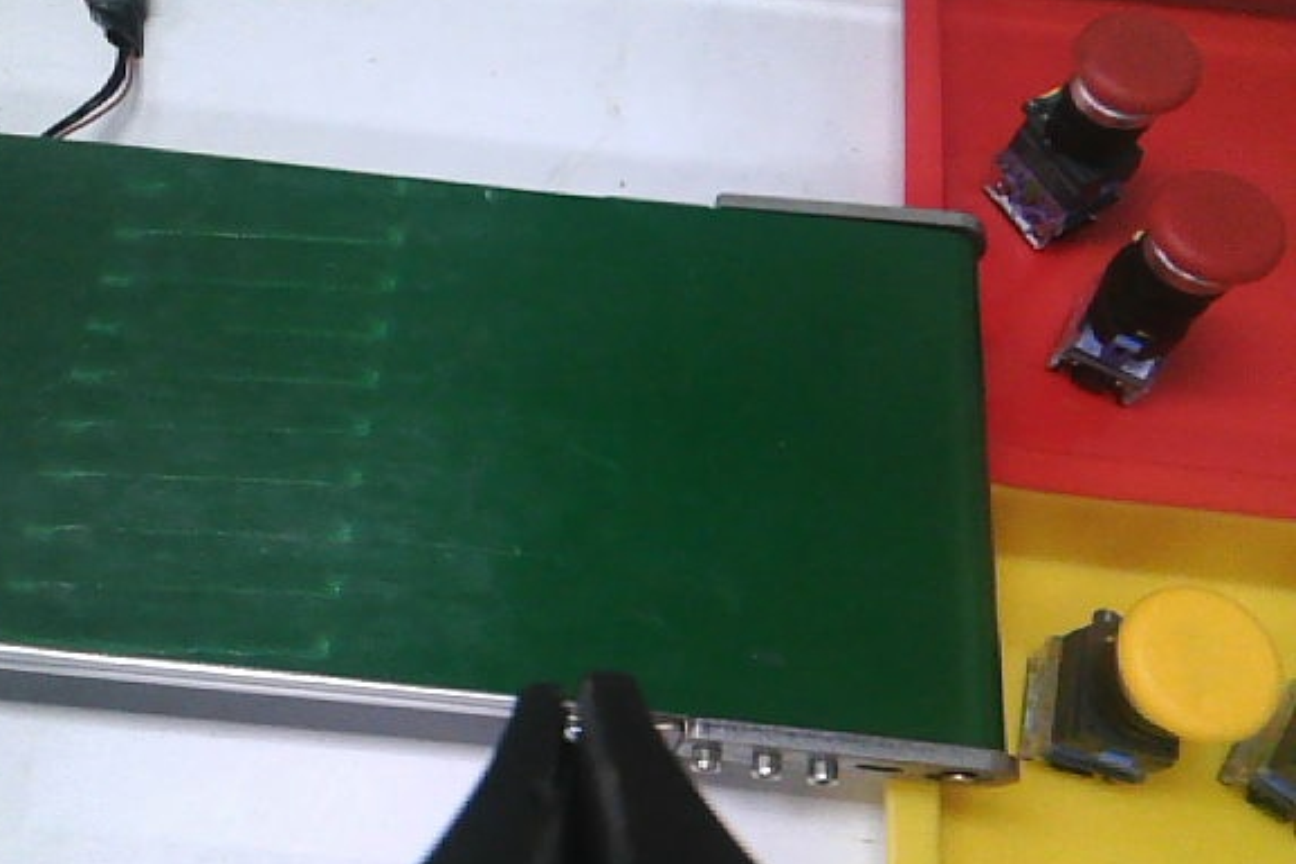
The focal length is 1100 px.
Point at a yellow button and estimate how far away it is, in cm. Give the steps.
Pixel: (1198, 660)
Opposite edges: (1119, 663), (1279, 663)
Apparent size = 1279 - 1119 = 160 px
Physical size: about 3.7 cm
Depth = focal length * physical size / apparent size = 1100 * 3.7 / 160 = 25.4 cm
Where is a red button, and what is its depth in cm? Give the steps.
Pixel: (1139, 63)
Opposite edges: (1077, 63), (1200, 63)
Apparent size = 1200 - 1077 = 123 px
Physical size: about 3.6 cm
Depth = focal length * physical size / apparent size = 1100 * 3.6 / 123 = 32.2 cm
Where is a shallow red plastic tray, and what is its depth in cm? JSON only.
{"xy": [993, 21], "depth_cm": 44.4}
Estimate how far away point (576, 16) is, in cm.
44.2
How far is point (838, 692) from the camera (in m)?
0.268
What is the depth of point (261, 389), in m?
0.296
